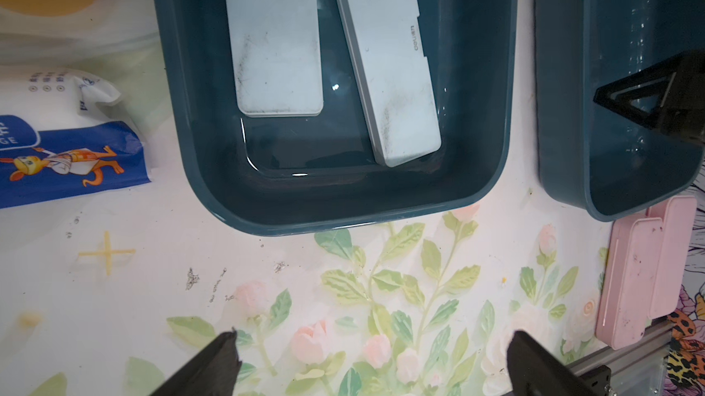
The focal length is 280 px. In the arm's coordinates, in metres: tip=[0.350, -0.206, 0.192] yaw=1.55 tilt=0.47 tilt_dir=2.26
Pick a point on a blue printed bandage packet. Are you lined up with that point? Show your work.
Blue printed bandage packet: pixel (59, 151)
Where the gripper would land: (307, 217)
Gap right in the picture: about -0.152 m
Gap up in the picture: about 0.061 m
Picture right, in the arm's axes = (cos(yaw), sin(yaw)) = (cos(1.55), sin(1.55)) = (0.021, 1.000)
Picture up, in the arm's axes = (-sin(yaw), cos(yaw)) = (-1.000, 0.021)
Move = gap right * picture right + gap up * picture up = -0.152 * (0.021, 1.000) + 0.061 * (-1.000, 0.021) = (-0.064, -0.151) m
New position = tip + move = (0.350, -0.206) + (-0.064, -0.151) = (0.286, -0.357) m
Distance to move = sqrt((-0.064)^2 + (-0.151)^2) = 0.164 m
Lined up (within 0.02 m)? 0.164 >= 0.02, so no
